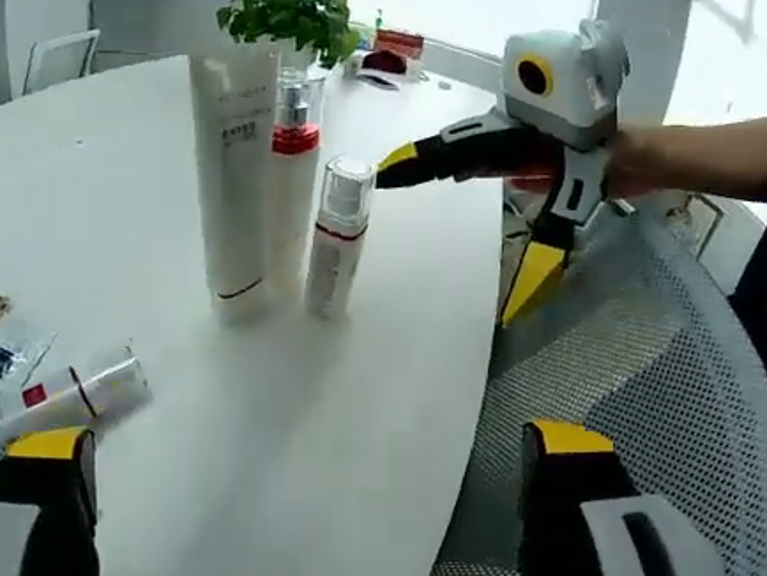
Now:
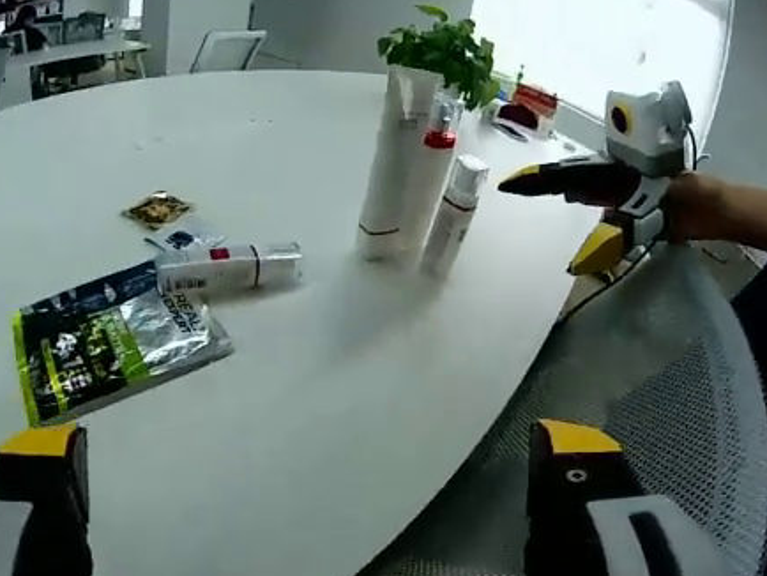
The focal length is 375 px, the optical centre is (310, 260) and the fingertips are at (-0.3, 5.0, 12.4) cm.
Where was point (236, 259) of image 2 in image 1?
[54, 398]
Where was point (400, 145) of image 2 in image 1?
[233, 169]
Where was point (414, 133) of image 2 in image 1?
[253, 141]
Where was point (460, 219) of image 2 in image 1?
[347, 252]
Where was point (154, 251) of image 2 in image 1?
out of view
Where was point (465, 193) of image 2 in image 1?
[348, 215]
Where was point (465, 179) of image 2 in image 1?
[344, 193]
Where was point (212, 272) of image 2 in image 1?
[34, 423]
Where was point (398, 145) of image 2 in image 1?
[230, 170]
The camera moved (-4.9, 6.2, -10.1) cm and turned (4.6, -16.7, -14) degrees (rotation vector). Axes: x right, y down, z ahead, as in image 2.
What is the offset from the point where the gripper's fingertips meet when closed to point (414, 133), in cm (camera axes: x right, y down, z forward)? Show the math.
Match in image 1: (253, 141)
Lens distortion: too large to triangulate
Depth ≈ 30.1 cm
Right of the camera ≈ 8.9 cm
Down from the camera ≈ -10.9 cm
From the fingertips = (right, down, depth) − fingertips = (8.9, -10.9, 30.1) − (-0.3, 5.0, 12.4) = (9.2, -15.9, 17.7) cm
Would the fingertips close on that exact spot? no
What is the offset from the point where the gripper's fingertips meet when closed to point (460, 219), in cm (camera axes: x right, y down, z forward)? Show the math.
Match in image 1: (347, 252)
Lens distortion: small
With the camera's turn undone = (347, 252) rotated by (-4.6, 16.7, 14) degrees = (460, 307)
Parallax in y = 307 − 219 = 88 px
Pixels from centre = 307 − 260 = 47 px
Depth = (focal length × move down − pixels from centre × move ahead) / parallax = (375 × 6.2 − 47 × (-10.1)) / 88 = (2325 − (-474.7)) / 88 = 2799.7 / 88 = 31.8 cm
Right of the camera ≈ 13.5 cm
Down from the camera ≈ -3.6 cm
From the fingertips = (right, down, depth) − fingertips = (13.5, -3.6, 31.8) − (-0.3, 5.0, 12.4) = (13.8, -8.6, 19.4) cm
Would the fingertips close on that exact spot? no
